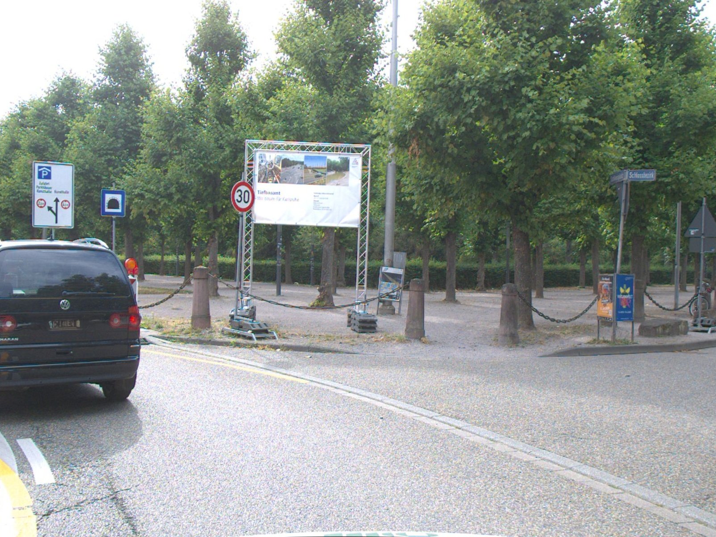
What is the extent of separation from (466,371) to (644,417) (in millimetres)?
3339

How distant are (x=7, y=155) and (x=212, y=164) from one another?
2195 centimetres

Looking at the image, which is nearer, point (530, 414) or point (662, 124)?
point (530, 414)

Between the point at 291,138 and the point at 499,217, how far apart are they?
5.95 m

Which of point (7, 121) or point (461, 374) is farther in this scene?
point (7, 121)

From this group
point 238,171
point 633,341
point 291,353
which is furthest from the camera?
point 238,171

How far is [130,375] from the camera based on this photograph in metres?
7.11

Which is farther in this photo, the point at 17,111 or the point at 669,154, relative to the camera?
the point at 17,111

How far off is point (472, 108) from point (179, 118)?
530 inches

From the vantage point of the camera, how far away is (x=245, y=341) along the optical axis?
13.2m

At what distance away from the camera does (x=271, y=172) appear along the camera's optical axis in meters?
15.7

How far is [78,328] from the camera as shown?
6.83m

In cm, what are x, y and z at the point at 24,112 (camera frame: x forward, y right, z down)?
(4145, -1935, -860)

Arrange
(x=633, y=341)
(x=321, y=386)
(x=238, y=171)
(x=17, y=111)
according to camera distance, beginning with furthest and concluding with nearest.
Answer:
(x=17, y=111) > (x=238, y=171) > (x=633, y=341) > (x=321, y=386)

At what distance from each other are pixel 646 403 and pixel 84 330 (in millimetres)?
6079

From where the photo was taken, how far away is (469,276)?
48.7 m

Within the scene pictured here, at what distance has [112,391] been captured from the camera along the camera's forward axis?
25.4 feet

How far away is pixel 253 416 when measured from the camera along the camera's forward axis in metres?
7.27

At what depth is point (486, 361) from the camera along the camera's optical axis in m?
11.7

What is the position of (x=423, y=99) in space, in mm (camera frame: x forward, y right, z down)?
(16321, 1480, -3640)

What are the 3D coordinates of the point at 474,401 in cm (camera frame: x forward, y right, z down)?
(814, 130, 142)

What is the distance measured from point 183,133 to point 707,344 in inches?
689

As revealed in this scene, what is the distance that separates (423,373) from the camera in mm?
10180
